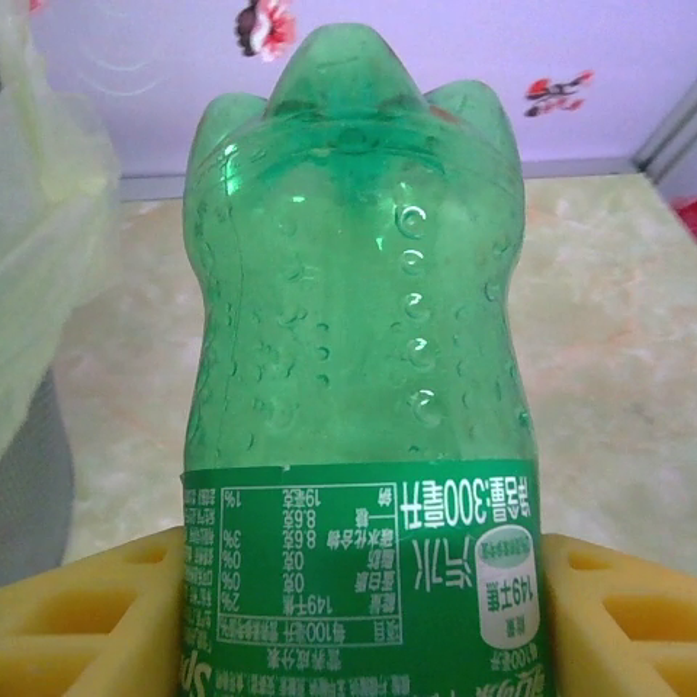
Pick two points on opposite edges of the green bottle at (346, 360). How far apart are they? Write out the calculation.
Real span ~ 4.7 cm
Edges: (201, 360), (514, 360)
Span in pixels = 514 - 201 = 313 px
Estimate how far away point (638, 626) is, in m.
0.07
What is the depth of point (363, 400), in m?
0.07
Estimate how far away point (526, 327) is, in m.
0.40
